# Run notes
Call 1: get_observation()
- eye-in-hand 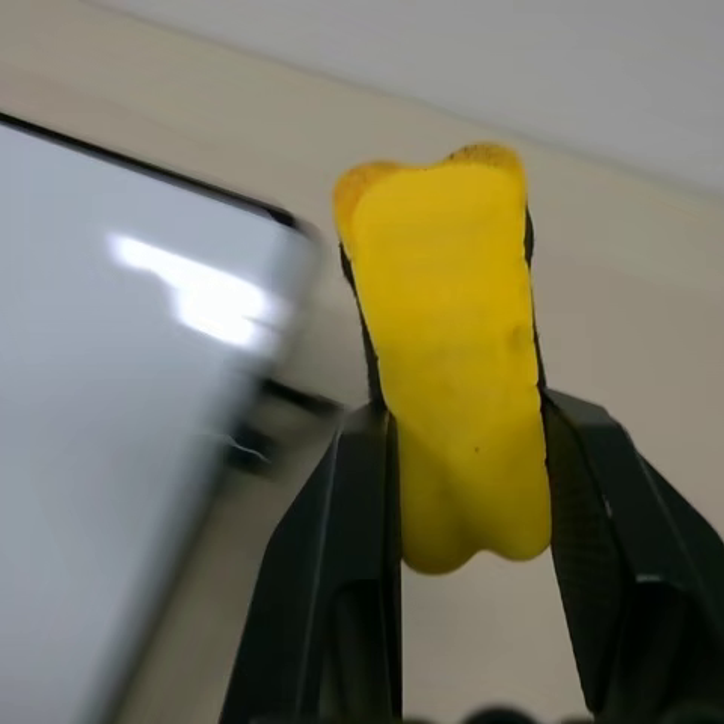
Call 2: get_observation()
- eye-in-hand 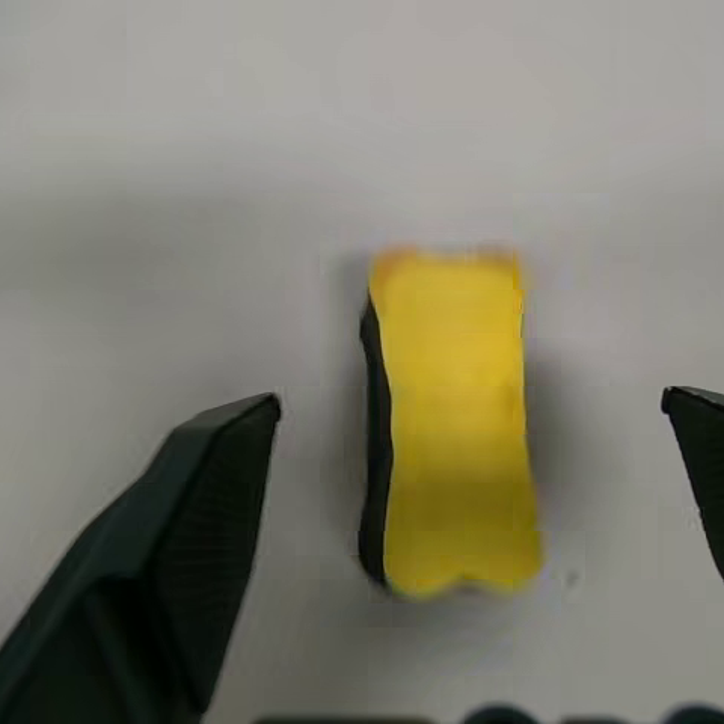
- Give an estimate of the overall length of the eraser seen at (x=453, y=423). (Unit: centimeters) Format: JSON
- {"result_cm": 7.4}
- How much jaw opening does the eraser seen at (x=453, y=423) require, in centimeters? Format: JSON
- {"result_cm": 3.7}
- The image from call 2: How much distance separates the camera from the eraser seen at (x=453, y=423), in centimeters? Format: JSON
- {"result_cm": 13.0}
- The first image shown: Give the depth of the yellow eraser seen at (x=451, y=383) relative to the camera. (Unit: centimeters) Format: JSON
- {"result_cm": 9.0}
